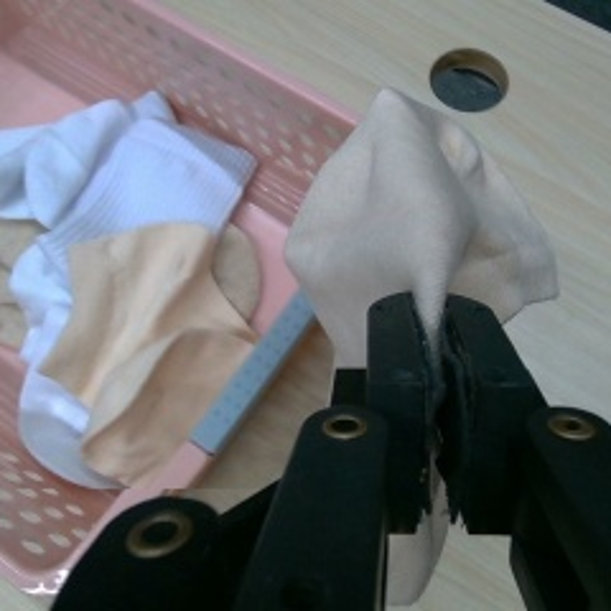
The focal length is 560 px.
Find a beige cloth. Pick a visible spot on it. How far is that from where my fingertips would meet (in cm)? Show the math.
Where the fingertips would meet: at (419, 337), depth: about 11.2 cm
Beige cloth: at (416, 222), depth: about 11.8 cm
Ahead = object depth - fingertip depth = 11.8 - 11.2 = 0.6 cm
Right of the fingertips: about 0.0 cm
Down from the fingertips: about -2.4 cm
Distance = sqrt(ahead^2 + right^2 + down^2) = sqrt(0.6^2 + 0.0^2 + (-2.4)^2) = 2.5 cm
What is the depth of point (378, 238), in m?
0.129
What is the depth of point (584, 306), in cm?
30.1
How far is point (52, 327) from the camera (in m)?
0.267
